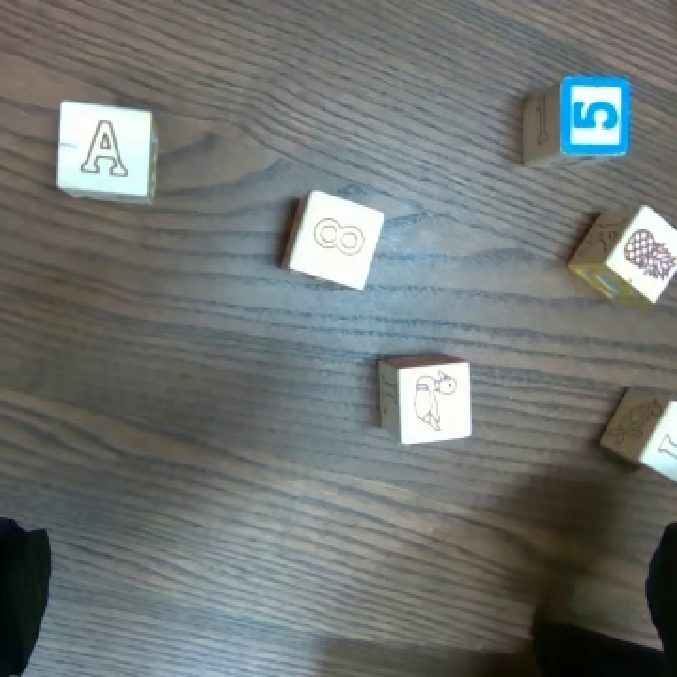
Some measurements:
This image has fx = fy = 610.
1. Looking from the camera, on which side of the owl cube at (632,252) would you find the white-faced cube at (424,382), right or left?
Left
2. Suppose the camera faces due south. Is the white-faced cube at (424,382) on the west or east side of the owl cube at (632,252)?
East
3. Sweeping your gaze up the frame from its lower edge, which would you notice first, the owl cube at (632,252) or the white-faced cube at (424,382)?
The white-faced cube
